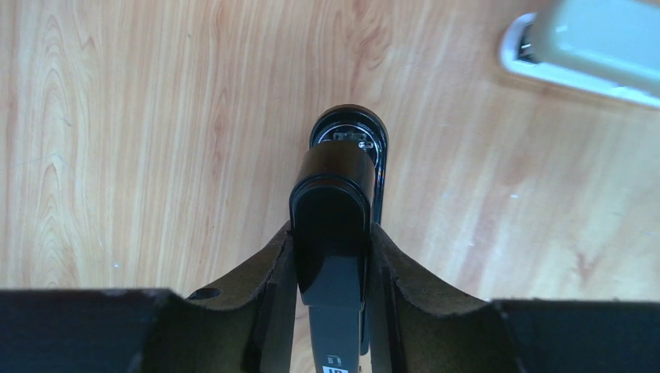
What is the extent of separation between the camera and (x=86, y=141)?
221 millimetres

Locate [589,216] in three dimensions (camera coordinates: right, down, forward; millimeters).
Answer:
(150, 16, 197)

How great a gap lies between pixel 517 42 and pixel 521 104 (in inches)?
1.33

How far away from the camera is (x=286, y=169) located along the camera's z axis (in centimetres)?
21.0

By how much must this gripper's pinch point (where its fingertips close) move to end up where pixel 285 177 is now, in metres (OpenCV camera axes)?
(-0.030, -0.025, 0.062)

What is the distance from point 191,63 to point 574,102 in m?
0.224

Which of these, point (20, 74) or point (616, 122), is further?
point (20, 74)

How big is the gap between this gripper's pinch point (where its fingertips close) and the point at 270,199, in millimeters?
78

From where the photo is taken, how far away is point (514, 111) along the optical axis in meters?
0.190

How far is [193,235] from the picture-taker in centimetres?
22.6

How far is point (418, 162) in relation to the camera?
20.1 centimetres

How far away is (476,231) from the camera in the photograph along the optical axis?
0.205m

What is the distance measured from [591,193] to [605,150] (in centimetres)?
2.6

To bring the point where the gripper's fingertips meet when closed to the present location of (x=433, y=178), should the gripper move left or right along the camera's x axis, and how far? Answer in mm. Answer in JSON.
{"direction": "right", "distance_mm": 60}

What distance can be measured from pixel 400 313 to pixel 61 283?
10.95 inches

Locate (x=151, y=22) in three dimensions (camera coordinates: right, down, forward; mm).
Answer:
(-112, -102, 202)

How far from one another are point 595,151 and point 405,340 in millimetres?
187

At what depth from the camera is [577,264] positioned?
0.203 meters

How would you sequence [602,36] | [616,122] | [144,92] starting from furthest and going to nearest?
[144,92]
[616,122]
[602,36]

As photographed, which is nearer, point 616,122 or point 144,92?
point 616,122

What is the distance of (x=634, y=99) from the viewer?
0.180m

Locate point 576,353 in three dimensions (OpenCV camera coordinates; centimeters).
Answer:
(2.2, 1.5, 3.0)

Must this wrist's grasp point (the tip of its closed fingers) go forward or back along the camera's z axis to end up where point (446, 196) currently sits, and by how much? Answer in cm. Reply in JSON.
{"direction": "forward", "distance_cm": 5.4}

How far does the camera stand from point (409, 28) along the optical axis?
18.8 centimetres

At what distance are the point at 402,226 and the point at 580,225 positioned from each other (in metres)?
0.104

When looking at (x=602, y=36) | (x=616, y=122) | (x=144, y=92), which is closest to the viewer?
(x=602, y=36)
